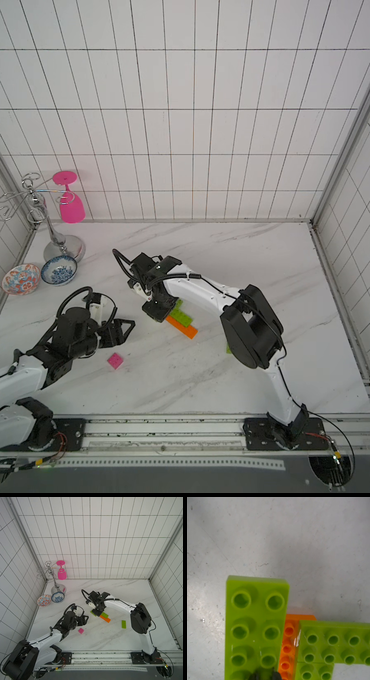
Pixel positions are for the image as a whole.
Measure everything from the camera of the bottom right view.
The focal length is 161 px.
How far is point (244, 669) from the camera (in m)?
0.094
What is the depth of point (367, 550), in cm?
12.9
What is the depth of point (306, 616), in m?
0.138
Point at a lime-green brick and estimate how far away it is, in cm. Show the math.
Location: (255, 619)
Endpoints: (225, 633), (282, 637)
Size in pixels = sqrt((282 - 225)^2 + (637 - 633)^2) = 57 px
Real size ≈ 3.2 cm
Distance = focal length * real size / size in pixels = 161 * 3.2 / 57 = 9.0 cm
